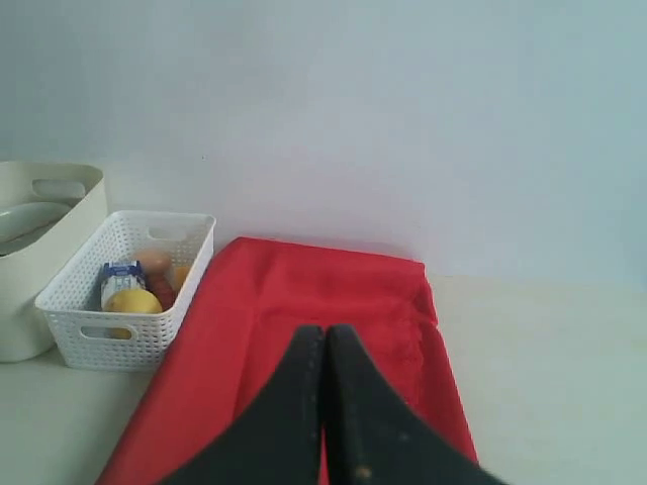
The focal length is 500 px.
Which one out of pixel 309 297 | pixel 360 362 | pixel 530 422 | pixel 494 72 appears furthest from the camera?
pixel 309 297

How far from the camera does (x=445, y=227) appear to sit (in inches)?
27.50

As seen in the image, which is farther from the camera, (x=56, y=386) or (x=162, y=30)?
(x=162, y=30)

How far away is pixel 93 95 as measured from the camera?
25.71 inches

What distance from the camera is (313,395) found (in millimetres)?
85

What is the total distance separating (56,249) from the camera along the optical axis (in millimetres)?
562

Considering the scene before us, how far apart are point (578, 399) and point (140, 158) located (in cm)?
61.6

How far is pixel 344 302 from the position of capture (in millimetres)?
646

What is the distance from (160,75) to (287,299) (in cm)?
32.7

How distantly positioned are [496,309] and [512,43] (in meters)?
0.334

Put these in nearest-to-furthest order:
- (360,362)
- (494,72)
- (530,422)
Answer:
(360,362) → (530,422) → (494,72)

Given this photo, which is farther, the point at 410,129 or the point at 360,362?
the point at 410,129

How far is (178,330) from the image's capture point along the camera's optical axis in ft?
1.831

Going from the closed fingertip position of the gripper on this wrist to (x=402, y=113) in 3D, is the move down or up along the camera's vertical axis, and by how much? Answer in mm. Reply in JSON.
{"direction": "up", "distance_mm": 170}

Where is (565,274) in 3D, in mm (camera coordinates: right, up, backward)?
(348, -73, -717)

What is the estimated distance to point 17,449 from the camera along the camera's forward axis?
18.64 inches

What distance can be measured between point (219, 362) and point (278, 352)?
0.230ft

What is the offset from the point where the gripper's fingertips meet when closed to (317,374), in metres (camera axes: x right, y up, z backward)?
(-0.002, 0.006, 0.028)

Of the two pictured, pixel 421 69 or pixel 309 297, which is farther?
pixel 309 297

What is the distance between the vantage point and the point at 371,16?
1.861ft

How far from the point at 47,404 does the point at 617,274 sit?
734mm

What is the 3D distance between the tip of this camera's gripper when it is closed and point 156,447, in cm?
39.8

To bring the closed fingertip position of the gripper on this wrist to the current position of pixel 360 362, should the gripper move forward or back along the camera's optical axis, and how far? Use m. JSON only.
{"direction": "back", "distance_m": 0.024}

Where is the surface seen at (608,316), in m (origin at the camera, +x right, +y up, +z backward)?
(0.377, -0.123, -0.662)

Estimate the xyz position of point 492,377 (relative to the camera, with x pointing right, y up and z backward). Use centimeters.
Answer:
(19.3, -17.4, -56.5)

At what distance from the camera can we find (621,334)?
2.071 ft

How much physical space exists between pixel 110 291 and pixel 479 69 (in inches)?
20.03
